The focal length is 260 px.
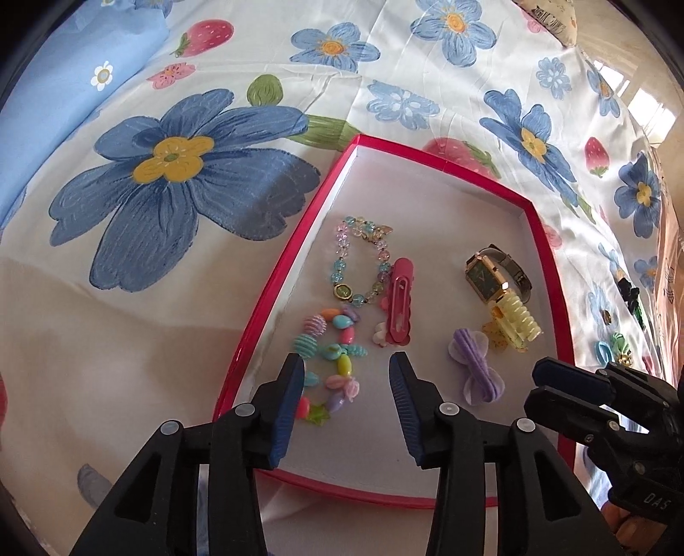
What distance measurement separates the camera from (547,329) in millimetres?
171

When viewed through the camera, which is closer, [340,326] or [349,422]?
[349,422]

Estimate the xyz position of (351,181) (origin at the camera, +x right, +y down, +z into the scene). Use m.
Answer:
(0.004, -0.100, 0.224)

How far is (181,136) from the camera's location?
0.648 feet

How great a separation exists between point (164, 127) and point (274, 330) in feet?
0.88

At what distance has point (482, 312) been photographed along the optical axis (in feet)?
0.58

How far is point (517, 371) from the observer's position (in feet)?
0.51

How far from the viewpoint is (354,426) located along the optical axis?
12.7 cm

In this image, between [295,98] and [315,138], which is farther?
[295,98]

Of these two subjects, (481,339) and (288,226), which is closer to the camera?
(481,339)

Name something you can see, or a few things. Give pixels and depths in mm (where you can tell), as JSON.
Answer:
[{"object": "pastel crystal bracelet", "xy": [361, 261]}, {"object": "bed sheet", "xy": [179, 273], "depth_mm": 141}, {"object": "gold watch", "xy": [487, 276], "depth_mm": 175}, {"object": "pink hair clip", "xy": [400, 306], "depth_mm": 160}, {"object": "colourful bead bracelet", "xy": [329, 363]}, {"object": "red-rimmed tray", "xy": [273, 295], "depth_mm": 138}]

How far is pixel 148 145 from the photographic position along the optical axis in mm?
183

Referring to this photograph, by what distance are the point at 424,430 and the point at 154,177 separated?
0.26 m

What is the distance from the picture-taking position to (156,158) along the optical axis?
0.588 ft

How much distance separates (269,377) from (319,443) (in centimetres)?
4.4

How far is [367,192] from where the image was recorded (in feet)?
0.72

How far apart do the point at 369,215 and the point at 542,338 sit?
177 mm

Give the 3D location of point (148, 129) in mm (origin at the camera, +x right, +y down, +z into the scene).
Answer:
(-226, -186, 191)
